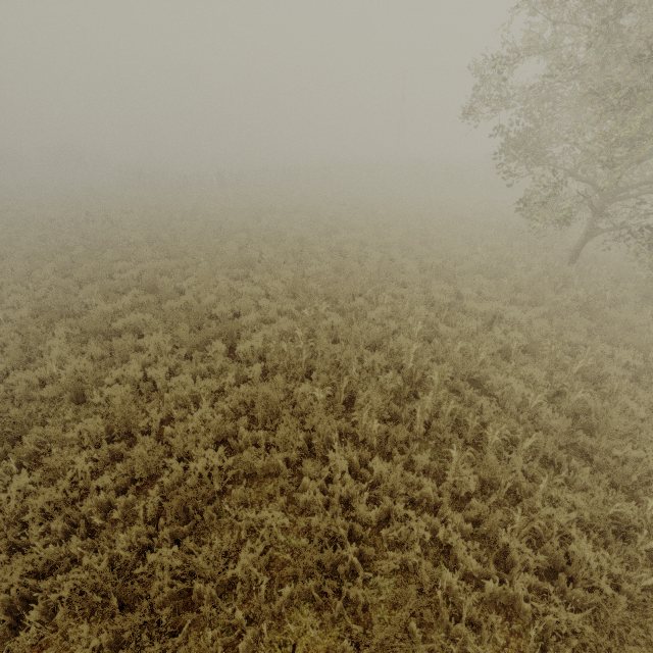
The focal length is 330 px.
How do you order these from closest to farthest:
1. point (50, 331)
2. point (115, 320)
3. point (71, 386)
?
point (71, 386)
point (50, 331)
point (115, 320)

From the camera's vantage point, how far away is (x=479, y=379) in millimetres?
7117

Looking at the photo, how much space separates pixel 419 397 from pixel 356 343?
2110 mm

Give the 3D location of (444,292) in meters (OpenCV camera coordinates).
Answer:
(3.69, -1.07, 10.22)

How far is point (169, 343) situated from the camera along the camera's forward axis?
8.05 m

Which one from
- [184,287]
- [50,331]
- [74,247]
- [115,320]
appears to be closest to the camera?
[50,331]

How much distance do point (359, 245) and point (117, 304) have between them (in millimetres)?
9386

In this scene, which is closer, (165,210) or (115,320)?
(115,320)

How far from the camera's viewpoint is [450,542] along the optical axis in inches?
157

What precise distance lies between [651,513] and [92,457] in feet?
26.8

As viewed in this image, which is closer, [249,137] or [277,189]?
[277,189]

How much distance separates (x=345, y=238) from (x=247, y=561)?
13568 millimetres

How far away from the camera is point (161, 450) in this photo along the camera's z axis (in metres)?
5.38

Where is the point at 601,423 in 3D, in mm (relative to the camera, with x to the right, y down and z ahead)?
(4642, 1645, 5512)

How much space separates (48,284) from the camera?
10789 mm

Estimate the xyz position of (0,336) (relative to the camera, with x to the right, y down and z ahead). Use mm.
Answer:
(-8635, 257, 8648)

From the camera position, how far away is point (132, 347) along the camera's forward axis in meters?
8.00

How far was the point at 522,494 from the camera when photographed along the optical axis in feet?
14.9

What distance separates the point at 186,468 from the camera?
5.34 meters

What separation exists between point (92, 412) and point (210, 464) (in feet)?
10.5

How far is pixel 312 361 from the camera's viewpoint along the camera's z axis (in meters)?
7.08

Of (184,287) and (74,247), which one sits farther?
(74,247)
